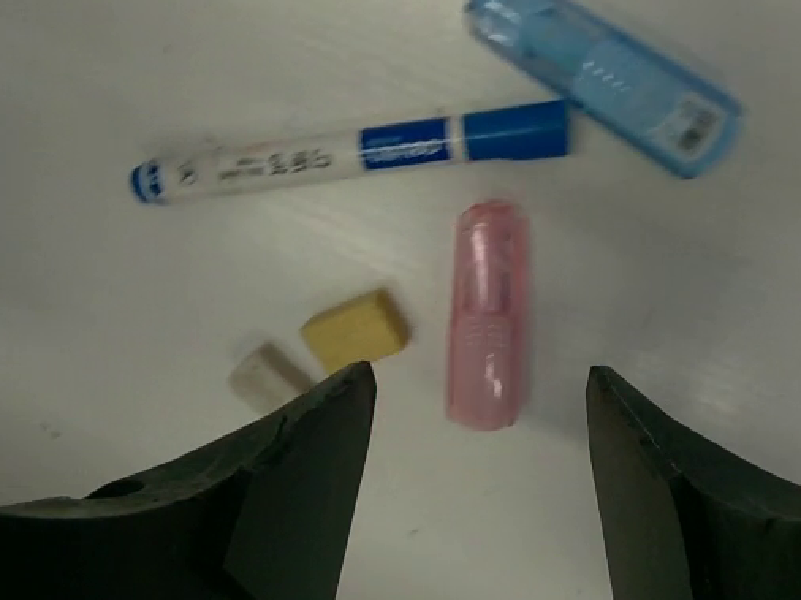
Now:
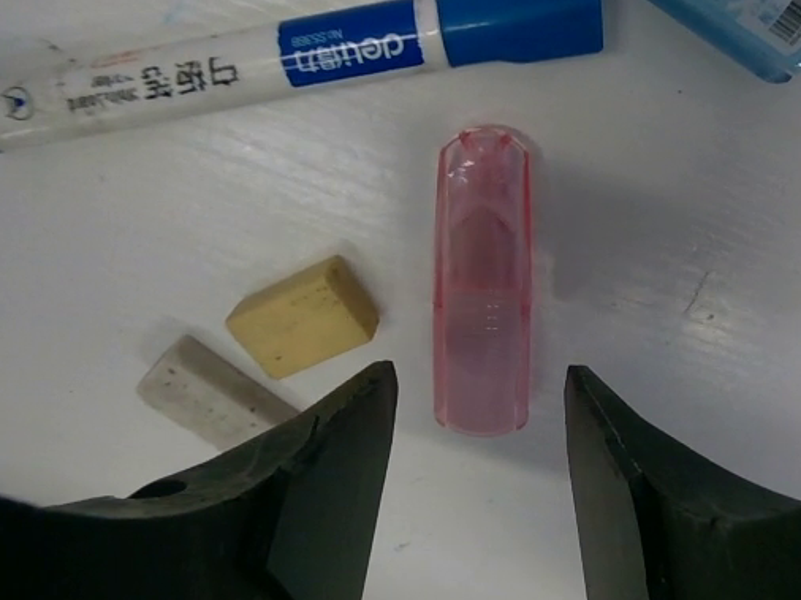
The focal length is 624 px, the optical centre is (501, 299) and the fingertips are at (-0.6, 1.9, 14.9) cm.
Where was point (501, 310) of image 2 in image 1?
[498, 329]
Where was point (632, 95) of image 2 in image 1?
[591, 183]
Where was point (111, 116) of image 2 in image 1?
[245, 184]
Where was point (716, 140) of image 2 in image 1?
[650, 214]
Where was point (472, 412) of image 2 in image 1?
[475, 410]
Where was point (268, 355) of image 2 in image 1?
[327, 356]
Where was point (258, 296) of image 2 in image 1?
[324, 314]
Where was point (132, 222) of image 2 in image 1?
[243, 257]
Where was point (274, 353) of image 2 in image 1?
[332, 356]
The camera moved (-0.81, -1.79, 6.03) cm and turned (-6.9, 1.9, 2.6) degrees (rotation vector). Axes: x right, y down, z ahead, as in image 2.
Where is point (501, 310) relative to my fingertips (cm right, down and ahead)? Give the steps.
Match in image 1: (498, 329)
Lens distortion: small
With the camera's turn undone = (498, 329) rotated by (6.9, -1.9, -2.6) degrees = (477, 254)
Parallax in y = 254 - 310 = -56 px
Pixels from centre = 254 - 299 = -45 px
Depth = (focal length * move down - pixels from centre * move ahead) / parallax = (624 * (-1.79) - (-45) * 6.03) / (-56) = (-1116.96 - (-271.35)) / (-56) = -845.61 / (-56) = 15.1 cm
Right of the camera = (x - centre x) * depth / focal length = (501 - 501) * 15.1 / 624 = 0.0 cm
Down from the camera = (y - centre y) * depth / focal length = (310 - 299) * 15.1 / 624 = 0.3 cm
From the fingertips = (right, down, depth) - fingertips = (0.0, 0.3, 15.1) - (-0.6, 1.9, 14.9) = (0.6, -1.6, 0.2) cm
Between the fingers? maybe
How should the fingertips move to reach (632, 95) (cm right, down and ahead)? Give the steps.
Match in image 1: (591, 183)
Lens distortion: small
With the camera's turn undone = (591, 183) rotated by (6.9, -1.9, -2.6) degrees = (565, 100)
Parallax in x = 565 - 632 = -67 px
Pixels from centre = 565 - 501 = 64 px
Depth = (focal length * move right - pixels from centre * move ahead) / parallax = (624 * (-0.81) - 64 * 6.03) / (-67) = (-505.44 - 385.92) / (-67) = -891.36 / (-67) = 13.3 cm
Right of the camera = (x - centre x) * depth / focal length = (632 - 501) * 13.3 / 624 = 2.8 cm
Down from the camera = (y - centre y) * depth / focal length = (95 - 299) * 13.3 / 624 = -4.3 cm
From the fingertips = (right, down, depth) - fingertips = (2.8, -4.3, 13.3) - (-0.6, 1.9, 14.9) = (3.4, -6.2, -1.6) cm
Between the fingers? no
